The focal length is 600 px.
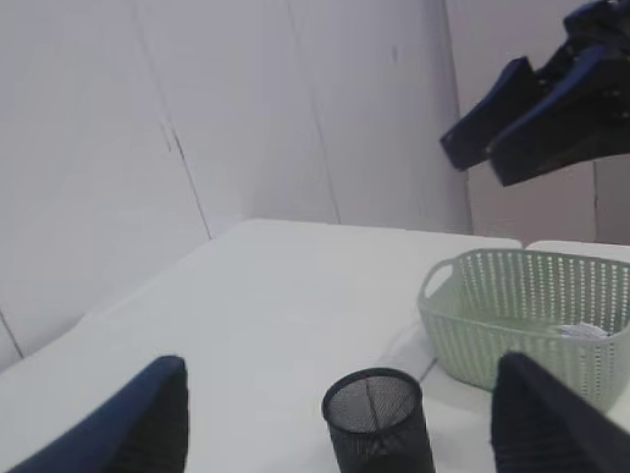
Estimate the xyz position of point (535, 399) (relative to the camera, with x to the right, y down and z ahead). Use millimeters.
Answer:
(36, 26, 97)

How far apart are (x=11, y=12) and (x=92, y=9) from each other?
0.125 metres

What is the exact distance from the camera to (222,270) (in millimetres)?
1067

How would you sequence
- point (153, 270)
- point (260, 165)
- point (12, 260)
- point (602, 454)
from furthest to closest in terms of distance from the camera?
1. point (260, 165)
2. point (153, 270)
3. point (12, 260)
4. point (602, 454)

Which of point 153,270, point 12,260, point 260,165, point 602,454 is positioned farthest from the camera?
point 260,165

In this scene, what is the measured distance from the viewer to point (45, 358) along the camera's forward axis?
90.8cm

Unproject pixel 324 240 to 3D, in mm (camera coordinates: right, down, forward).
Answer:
(17, 7, 1094)

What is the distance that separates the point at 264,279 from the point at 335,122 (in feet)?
1.965

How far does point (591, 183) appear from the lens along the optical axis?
1.870 meters

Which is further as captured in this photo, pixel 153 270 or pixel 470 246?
pixel 153 270

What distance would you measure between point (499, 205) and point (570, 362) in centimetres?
158.0

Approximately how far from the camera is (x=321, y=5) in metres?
1.376

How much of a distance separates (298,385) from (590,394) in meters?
0.314

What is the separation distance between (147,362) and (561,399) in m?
0.798

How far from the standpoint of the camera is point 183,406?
0.383 ft

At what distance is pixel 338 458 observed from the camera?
50.7cm

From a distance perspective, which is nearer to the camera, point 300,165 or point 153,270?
point 153,270

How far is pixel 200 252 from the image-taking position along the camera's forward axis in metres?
1.177

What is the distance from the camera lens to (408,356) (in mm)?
712

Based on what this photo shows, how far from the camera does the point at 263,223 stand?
125.3cm

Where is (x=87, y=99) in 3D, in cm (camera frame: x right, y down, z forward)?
(-36.3, -21.8, 97.3)

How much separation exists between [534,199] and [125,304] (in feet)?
4.740

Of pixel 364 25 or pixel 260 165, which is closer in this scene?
pixel 260 165
